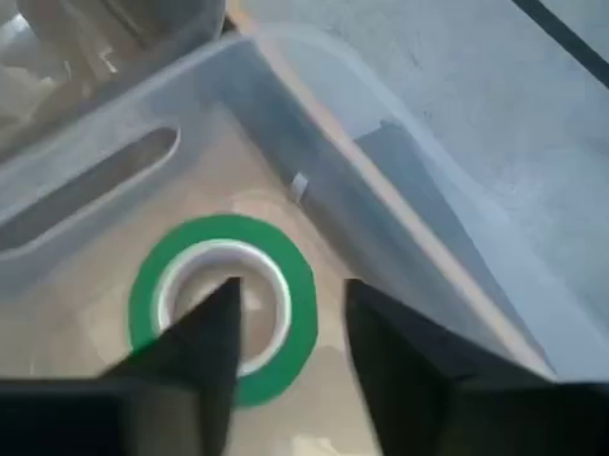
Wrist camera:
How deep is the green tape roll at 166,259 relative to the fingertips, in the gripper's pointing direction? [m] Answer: 0.024
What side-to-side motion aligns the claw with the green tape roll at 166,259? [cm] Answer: 4.0 left
